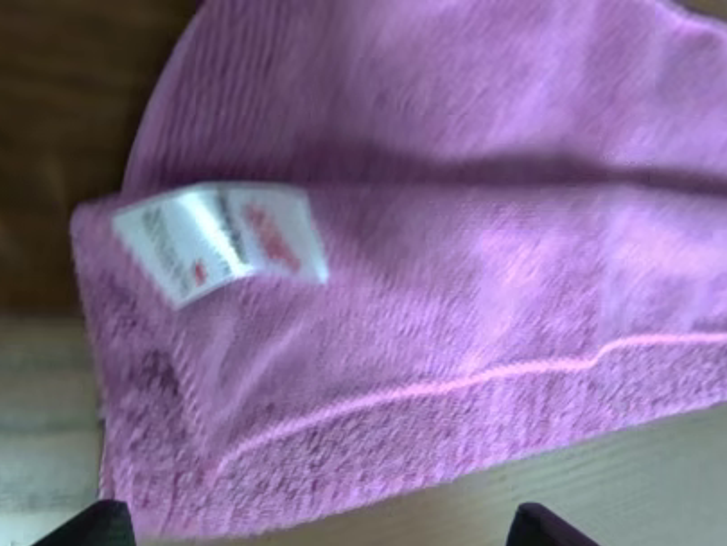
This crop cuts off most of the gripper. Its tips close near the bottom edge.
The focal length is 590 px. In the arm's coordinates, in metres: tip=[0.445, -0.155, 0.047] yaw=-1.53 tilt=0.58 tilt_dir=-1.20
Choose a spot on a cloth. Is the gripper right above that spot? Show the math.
Cloth: pixel (571, 160)
Going straight down, the gripper lands at: (214, 432)
Gap right in the picture ≈ 0.120 m
Gap up in the picture ≈ 0.058 m
Picture right, in the arm's axes = (cos(yaw), sin(yaw)) = (cos(-1.53), sin(-1.53)) = (0.041, -0.999)
Picture up, in the arm's axes = (-sin(yaw), cos(yaw)) = (0.999, 0.041)
Move = gap right · picture right + gap up · picture up = 0.120 · (0.041, -0.999) + 0.058 · (0.999, 0.041) = (0.063, -0.118) m
Target = tip + move = (0.445, -0.155) + (0.063, -0.118) = (0.508, -0.273) m
Length of the move = √(0.063² + (-0.118)²) = 0.134 m
Lined up (within 0.02 m)? 0.134 ≥ 0.02, so no
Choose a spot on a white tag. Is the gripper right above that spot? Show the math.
White tag: pixel (212, 234)
Going straight down, the gripper lands at: (214, 432)
Gap right in the picture ≈ 0.001 m
Gap up in the picture ≈ 0.044 m
Picture right, in the arm's axes = (cos(yaw), sin(yaw)) = (cos(-1.53), sin(-1.53)) = (0.041, -0.999)
Picture up, in the arm's axes = (-sin(yaw), cos(yaw)) = (0.999, 0.041)
Move = gap right · picture right + gap up · picture up = 0.001 · (0.041, -0.999) + 0.044 · (0.999, 0.041) = (0.044, 0.001) m
Target = tip + move = (0.445, -0.155) + (0.044, 0.001) = (0.489, -0.154) m
Length of the move = √(0.044² + 0.001²) = 0.044 m
Lined up (within 0.02 m)? 0.044 ≥ 0.02, so no
